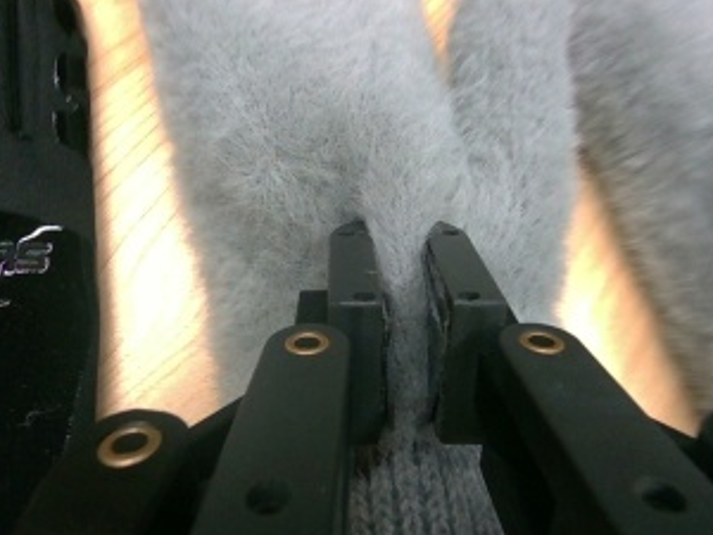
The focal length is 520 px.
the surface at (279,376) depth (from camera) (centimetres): 6.8
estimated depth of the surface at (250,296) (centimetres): 11.3
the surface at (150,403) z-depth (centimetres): 11.8
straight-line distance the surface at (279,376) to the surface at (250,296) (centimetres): 4.7
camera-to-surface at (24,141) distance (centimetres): 12.5
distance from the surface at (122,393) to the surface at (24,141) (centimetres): 6.5
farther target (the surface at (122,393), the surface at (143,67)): surface at (143,67)
